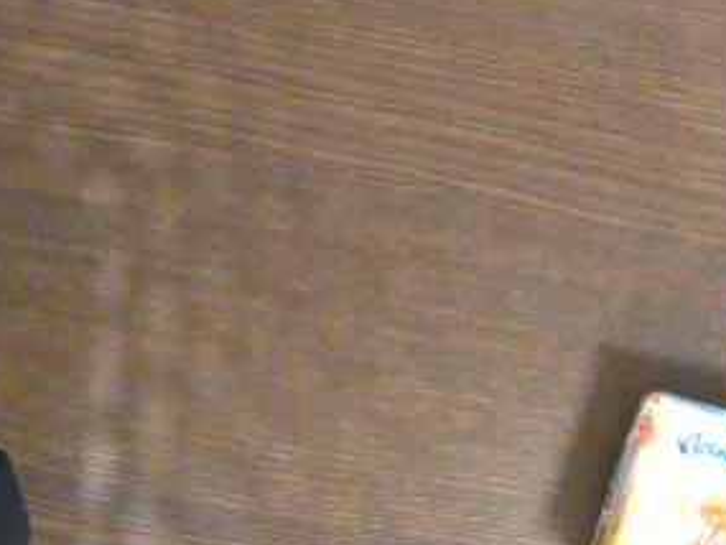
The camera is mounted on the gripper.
The range from the camera to point 477,266 is 0.318m.
The camera sees point 452,408 at a depth of 0.317m.
Looking through the camera, point 108,248 is about 0.328m away.
From the lens, point 482,311 is about 0.317m away.
From the viewpoint of this photo, point 337,408 is 0.320m away.
The camera sees point 294,154 at a depth of 0.324m.
